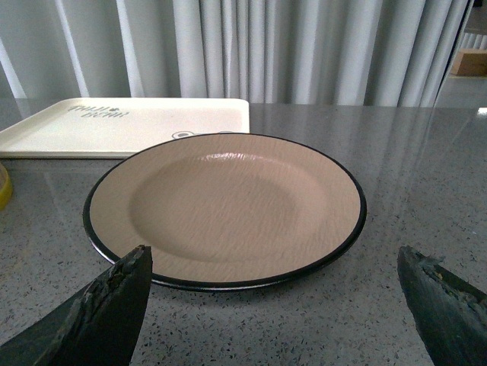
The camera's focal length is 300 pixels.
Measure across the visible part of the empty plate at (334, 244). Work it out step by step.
Actual size ≈ 20.5 cm
Opposite edges: (84, 212), (366, 212)
Apparent size = 366 − 84 = 282 px
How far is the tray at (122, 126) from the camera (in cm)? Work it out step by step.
Actual size ≈ 38.4 cm
Opposite edges: (6, 128), (249, 128)
Apparent size = 249 − 6 = 243 px
Depth = focal length × actual size / apparent size = 300 × 38.4 / 243 = 47.4 cm
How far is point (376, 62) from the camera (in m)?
0.63
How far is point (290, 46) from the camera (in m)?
0.61
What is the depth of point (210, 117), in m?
0.56
